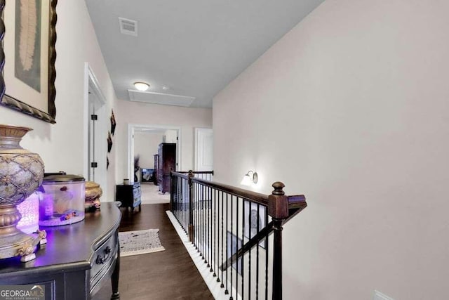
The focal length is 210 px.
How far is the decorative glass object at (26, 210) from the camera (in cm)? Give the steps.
Edges: (32, 193), (31, 233)
True span: about 14.6 cm
Span in pixels = sqrt((32 - 31)^2 + (233 - 193)^2) = 40 px
Depth = focal length * true span / span in pixels = 210 * 14.6 / 40 = 76.7 cm
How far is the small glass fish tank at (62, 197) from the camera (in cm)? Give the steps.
Edges: (62, 174), (62, 225)
True span: about 23.7 cm
Span in pixels = 225 - 174 = 51 px
Depth = focal length * true span / span in pixels = 210 * 23.7 / 51 = 97.6 cm
